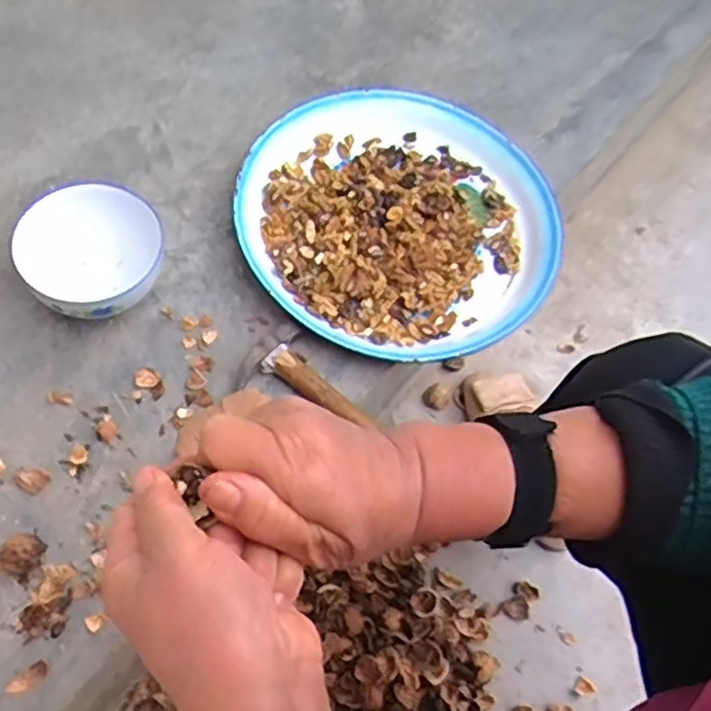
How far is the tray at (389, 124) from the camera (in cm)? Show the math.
Edges: (232, 225), (562, 225)
Real size: about 36.1 cm
Size in the image = 562 - 232 = 330 px
Focal length: about 710 px
Depth = focal length * real size / size in the image = 710 * 36.1 / 330 = 77.7 cm
